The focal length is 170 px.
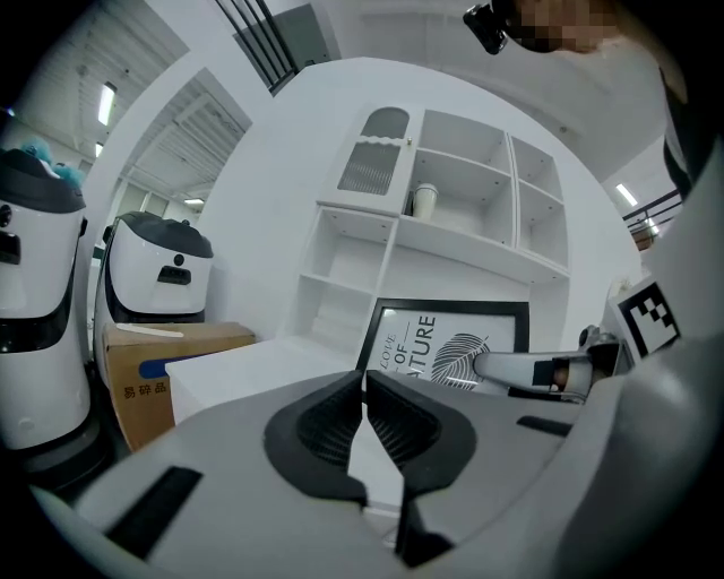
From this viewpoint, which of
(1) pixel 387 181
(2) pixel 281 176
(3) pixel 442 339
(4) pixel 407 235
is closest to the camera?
(3) pixel 442 339

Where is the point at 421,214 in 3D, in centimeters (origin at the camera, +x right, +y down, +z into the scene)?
(21.2, -26.6, 55.9)

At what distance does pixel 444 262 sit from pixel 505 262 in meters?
0.250

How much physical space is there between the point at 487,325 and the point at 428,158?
2.242 feet

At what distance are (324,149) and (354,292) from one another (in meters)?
0.906

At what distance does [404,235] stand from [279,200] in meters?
0.763

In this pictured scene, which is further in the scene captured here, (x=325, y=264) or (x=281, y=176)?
(x=281, y=176)

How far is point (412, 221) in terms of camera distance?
1.632 feet

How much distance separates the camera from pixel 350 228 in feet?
2.209

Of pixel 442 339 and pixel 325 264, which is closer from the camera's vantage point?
pixel 442 339

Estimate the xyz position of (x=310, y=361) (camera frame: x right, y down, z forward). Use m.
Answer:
(-0.150, 0.214, 0.470)

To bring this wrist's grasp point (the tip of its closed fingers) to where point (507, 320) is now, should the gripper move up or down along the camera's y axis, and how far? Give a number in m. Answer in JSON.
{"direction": "up", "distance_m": 0.021}

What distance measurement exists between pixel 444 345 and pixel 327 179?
0.633 m

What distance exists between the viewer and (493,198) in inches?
23.04

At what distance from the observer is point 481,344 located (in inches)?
5.84

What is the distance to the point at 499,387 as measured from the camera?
0.392 feet

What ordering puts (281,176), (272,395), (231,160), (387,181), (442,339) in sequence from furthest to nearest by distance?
(231,160), (281,176), (387,181), (442,339), (272,395)

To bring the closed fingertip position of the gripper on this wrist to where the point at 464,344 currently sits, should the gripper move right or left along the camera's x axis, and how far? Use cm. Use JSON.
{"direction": "right", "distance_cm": 10.0}

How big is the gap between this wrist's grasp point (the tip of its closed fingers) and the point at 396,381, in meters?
0.023

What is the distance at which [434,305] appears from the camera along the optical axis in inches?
7.94

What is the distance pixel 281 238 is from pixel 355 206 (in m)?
0.530

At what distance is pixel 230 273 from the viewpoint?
898 millimetres

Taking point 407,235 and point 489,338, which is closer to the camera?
point 489,338

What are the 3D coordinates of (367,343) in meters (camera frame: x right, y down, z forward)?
(0.008, 0.078, 0.239)

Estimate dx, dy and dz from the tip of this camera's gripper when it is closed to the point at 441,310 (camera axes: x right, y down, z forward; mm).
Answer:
(88, -27, 84)

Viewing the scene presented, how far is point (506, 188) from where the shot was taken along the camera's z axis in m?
0.490

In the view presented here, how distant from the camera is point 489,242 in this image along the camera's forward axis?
45.0 cm
